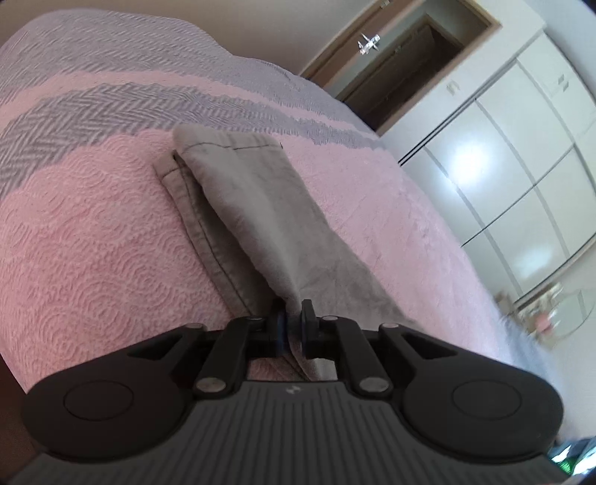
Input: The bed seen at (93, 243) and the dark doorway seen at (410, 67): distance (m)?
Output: 3.335
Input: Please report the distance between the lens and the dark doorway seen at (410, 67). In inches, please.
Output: 96.3
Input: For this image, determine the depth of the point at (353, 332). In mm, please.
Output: 91
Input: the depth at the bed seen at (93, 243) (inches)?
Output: 4.5
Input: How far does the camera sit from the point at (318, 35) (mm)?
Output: 1614
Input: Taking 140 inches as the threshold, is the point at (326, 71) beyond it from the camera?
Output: No
